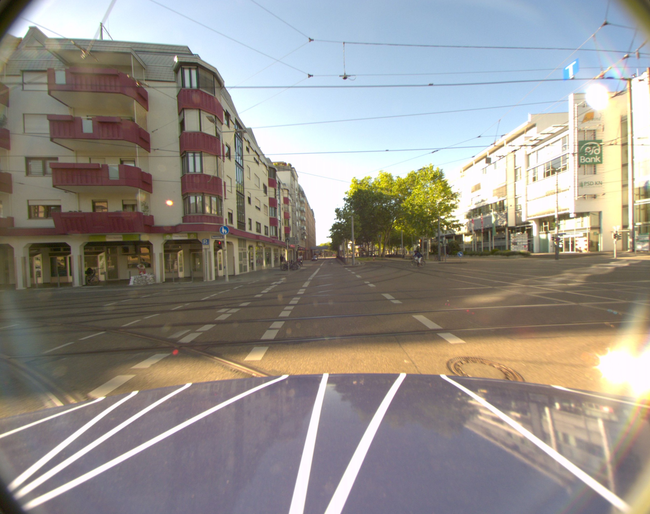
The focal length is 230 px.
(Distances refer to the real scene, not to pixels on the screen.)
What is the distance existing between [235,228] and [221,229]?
17.5 feet

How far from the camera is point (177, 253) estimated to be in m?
19.2

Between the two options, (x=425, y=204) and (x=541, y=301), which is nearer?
(x=541, y=301)

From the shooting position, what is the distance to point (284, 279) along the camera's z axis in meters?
16.2

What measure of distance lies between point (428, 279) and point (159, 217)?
17.7 m

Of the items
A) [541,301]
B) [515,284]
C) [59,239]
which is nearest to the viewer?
[541,301]

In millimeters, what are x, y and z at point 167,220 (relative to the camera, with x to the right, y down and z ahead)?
(-10818, -2624, 15597)

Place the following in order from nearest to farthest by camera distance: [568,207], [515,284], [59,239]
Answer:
1. [515,284]
2. [59,239]
3. [568,207]

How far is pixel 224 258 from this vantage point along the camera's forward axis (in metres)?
19.8

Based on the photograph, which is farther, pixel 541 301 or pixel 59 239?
pixel 59 239

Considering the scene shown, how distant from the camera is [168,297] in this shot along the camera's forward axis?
413 inches

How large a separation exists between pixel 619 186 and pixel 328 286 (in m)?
53.4

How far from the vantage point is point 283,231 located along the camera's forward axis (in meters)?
41.3

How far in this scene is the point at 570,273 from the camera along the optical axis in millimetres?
12887

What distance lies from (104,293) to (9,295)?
5826 mm

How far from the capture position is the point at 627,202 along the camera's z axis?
32863 millimetres

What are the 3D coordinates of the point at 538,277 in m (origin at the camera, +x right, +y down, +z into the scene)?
(11.07, 0.93, 11.91)

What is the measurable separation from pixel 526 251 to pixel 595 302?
4073cm

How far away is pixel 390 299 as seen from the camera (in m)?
7.82

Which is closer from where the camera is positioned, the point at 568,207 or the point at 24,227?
the point at 24,227

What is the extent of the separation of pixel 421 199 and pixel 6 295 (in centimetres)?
4145

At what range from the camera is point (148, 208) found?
15.4m

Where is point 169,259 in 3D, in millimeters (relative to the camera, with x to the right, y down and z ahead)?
(-13120, -24, 19143)
